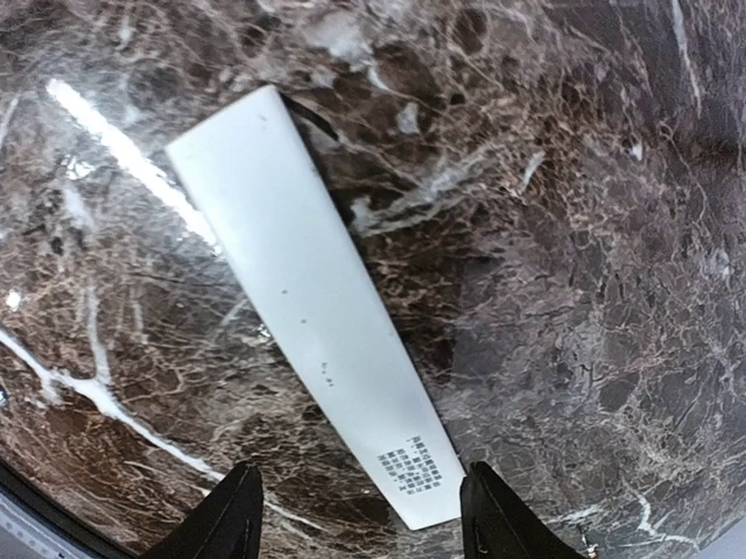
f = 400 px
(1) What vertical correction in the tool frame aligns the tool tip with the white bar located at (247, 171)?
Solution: 7.3 centimetres up relative to the gripper axis.
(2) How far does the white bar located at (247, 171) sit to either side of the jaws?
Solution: Roughly 2.5 centimetres to the left.
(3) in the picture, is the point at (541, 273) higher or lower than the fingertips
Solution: The point at (541, 273) is higher in the picture.
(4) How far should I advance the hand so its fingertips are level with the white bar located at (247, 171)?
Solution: Something like 2.2 centimetres.
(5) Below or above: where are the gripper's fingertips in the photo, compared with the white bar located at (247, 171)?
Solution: The gripper's fingertips appear below the white bar located at (247, 171) in the photo.
